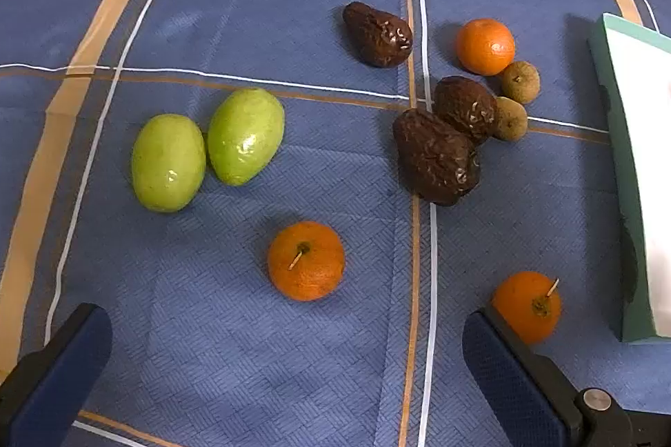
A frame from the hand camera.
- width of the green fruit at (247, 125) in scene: 1.5 inches
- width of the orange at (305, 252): 1.4 inches
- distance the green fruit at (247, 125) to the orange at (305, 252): 2.7 inches
